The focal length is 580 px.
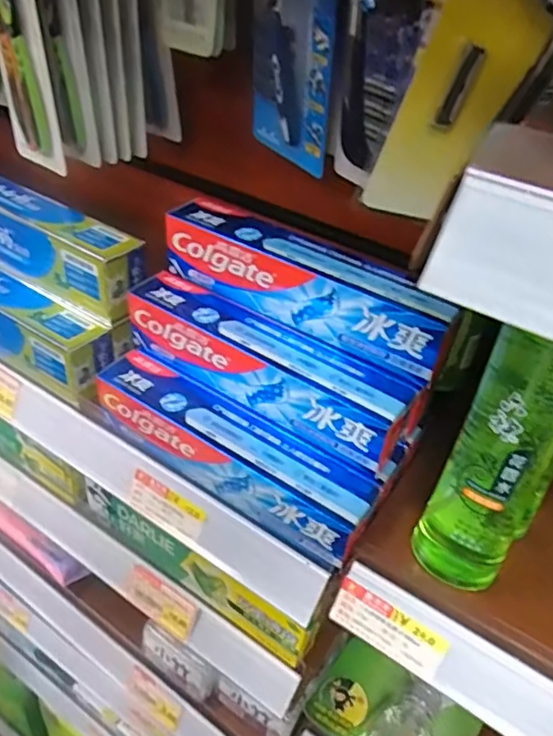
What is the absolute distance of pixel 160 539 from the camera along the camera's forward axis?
0.49 m

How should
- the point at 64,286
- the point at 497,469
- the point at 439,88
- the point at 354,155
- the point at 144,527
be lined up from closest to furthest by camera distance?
1. the point at 497,469
2. the point at 439,88
3. the point at 354,155
4. the point at 64,286
5. the point at 144,527

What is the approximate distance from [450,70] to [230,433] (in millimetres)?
241

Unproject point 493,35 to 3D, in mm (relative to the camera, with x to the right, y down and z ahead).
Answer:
(110, -169, 295)

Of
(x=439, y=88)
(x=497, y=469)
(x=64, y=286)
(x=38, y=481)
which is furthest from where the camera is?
(x=38, y=481)

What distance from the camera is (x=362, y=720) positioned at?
501mm

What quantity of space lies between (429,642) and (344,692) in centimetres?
24.8

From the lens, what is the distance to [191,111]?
581mm

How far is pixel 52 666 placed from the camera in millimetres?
1028

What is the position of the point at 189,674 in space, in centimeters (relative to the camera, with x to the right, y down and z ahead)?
(-8.8, 30.9, 58.5)

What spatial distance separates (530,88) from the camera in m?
0.30

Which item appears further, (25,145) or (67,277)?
(25,145)

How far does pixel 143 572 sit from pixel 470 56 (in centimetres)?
45.9

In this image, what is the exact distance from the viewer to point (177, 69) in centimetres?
52.9

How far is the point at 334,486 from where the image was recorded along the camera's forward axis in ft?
1.14

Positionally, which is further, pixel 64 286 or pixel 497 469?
pixel 64 286

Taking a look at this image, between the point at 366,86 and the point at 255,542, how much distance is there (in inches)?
11.88

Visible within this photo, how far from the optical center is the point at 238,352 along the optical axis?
0.37 meters

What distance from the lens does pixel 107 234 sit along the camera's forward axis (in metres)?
0.44

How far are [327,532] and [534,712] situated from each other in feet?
0.45

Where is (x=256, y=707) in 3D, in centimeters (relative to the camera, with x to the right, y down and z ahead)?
(-1.9, 32.9, 56.5)

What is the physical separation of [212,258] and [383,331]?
0.13 m

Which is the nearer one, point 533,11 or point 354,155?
point 533,11
